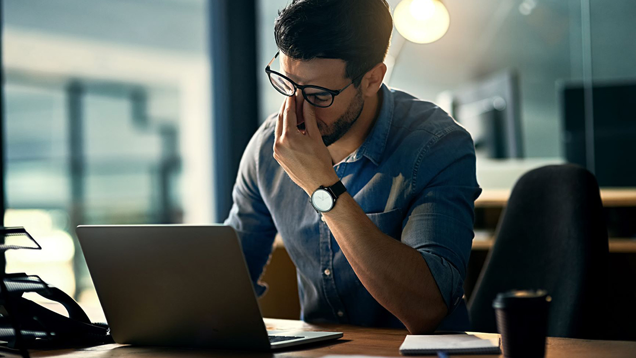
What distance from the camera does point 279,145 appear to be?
1382 mm

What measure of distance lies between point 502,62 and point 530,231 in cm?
231

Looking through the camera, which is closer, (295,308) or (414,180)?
(414,180)

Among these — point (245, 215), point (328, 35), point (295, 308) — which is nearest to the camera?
point (328, 35)

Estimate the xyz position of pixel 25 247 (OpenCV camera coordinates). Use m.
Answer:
(-0.46, 0.11, 1.02)

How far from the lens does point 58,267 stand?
111 inches

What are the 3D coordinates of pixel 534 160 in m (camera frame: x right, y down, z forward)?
(1.19, -0.10, 3.51)

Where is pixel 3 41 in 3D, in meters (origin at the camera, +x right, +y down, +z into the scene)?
(-1.07, -0.47, 2.19)

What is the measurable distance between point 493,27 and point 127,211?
226 centimetres

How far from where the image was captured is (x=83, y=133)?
112 inches

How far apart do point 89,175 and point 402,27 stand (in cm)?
153

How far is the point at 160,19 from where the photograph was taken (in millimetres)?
3344

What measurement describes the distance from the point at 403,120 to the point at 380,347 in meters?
0.63

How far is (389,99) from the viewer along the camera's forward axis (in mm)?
1530

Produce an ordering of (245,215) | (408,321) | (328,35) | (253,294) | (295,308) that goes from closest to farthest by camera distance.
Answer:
(253,294)
(408,321)
(328,35)
(245,215)
(295,308)

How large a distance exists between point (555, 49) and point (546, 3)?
0.26 meters

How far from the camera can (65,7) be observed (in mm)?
2760

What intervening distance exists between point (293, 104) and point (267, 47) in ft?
6.80

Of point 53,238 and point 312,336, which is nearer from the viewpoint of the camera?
point 312,336

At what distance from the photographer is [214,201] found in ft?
10.6

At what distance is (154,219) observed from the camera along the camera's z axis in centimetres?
330

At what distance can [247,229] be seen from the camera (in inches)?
64.1

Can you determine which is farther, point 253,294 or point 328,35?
point 328,35
